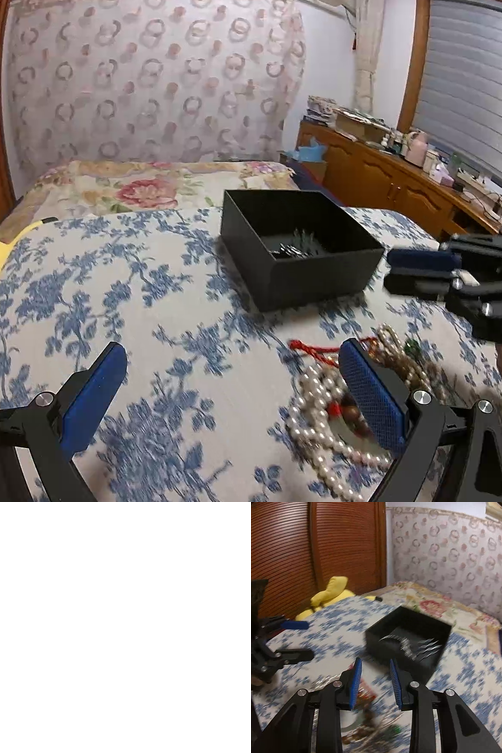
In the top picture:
Comparing point (116,455) and the blue-flowered cloth at (147,320), the more distant object is the blue-flowered cloth at (147,320).
The black box at (312,273) is at a depth of 212 mm.
Comparing how far point (101,223) and point (159,143) are from the camera, the nearer is point (101,223).
